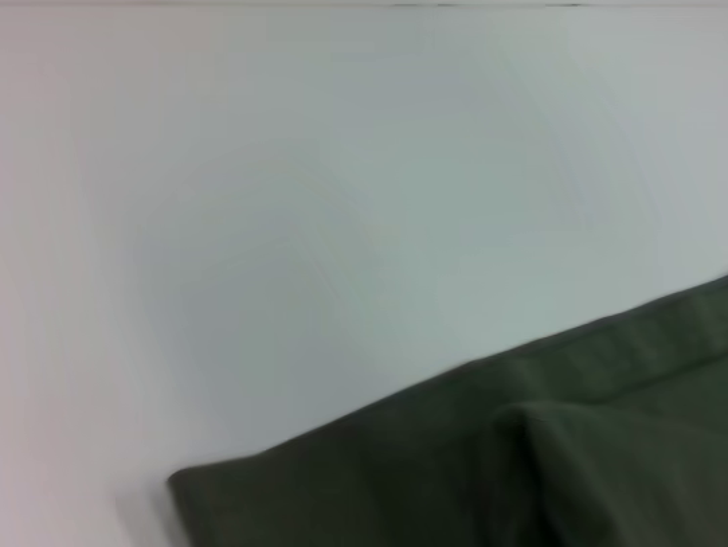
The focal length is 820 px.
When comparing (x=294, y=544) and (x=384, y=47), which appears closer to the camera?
(x=294, y=544)

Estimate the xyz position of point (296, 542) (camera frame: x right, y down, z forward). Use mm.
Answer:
(-19, 76, 229)

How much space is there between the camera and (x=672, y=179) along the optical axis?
44.1 centimetres

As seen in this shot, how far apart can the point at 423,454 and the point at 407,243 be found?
0.100 m

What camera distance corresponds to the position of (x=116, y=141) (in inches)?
12.42

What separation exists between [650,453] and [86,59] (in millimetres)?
264

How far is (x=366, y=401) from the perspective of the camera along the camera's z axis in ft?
0.898

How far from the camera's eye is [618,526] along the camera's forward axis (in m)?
0.225

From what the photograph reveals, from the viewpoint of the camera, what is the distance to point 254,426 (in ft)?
0.829

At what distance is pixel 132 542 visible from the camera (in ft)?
0.713

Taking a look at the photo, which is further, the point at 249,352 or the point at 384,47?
the point at 384,47

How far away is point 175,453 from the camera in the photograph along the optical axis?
0.780ft

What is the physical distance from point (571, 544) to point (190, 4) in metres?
0.296

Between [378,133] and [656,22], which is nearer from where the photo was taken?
[378,133]

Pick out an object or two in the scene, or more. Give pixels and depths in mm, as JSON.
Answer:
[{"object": "shirt", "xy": [508, 504], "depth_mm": 253}]

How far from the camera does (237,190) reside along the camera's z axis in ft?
1.051

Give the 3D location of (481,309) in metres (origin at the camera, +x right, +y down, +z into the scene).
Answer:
(0.046, 0.014, 0.323)

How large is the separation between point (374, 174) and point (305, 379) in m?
0.119
